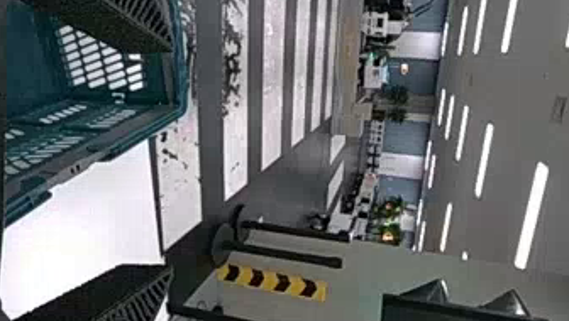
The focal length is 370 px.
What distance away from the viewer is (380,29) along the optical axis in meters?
8.499

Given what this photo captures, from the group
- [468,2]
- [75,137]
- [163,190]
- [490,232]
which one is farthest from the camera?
[468,2]

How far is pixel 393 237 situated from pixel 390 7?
6.213 meters

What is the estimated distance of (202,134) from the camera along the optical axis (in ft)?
7.500

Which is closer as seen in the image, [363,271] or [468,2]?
[363,271]

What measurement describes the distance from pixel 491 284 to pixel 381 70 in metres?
7.195

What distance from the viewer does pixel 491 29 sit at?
6414mm

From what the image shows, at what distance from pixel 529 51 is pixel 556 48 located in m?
0.871

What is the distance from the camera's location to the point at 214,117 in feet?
7.873

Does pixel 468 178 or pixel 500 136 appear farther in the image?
pixel 468 178

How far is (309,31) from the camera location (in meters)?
4.323

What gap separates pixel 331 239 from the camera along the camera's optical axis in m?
2.842

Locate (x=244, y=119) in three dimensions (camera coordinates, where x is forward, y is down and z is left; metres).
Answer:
(2.876, -0.322, 0.302)

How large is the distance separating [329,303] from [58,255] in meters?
2.281

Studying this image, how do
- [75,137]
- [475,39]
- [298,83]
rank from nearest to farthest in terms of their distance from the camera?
[75,137] < [298,83] < [475,39]

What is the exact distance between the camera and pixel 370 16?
27.294 ft

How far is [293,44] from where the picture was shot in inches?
151.75

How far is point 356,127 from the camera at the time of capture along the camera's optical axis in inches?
263.04

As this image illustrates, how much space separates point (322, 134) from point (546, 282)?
12.685 ft

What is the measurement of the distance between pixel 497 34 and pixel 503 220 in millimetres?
3391

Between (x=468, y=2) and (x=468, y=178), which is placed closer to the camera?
(x=468, y=178)

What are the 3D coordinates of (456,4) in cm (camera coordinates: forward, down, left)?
(1120.4, -499.1, -546.1)

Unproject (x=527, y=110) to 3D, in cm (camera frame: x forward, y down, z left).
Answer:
(420.7, -60.6, -294.0)
